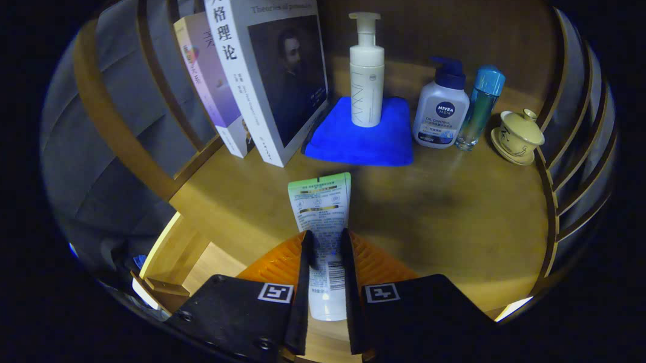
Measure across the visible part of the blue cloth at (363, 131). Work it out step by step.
Physical span ≈ 12.8 cm
Edges: (315, 130), (411, 132)
Apparent span = √((411 − 315)² + (132 − 130)²) = 96 px
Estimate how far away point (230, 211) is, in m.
0.208
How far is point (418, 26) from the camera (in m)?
0.208
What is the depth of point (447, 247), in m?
0.150
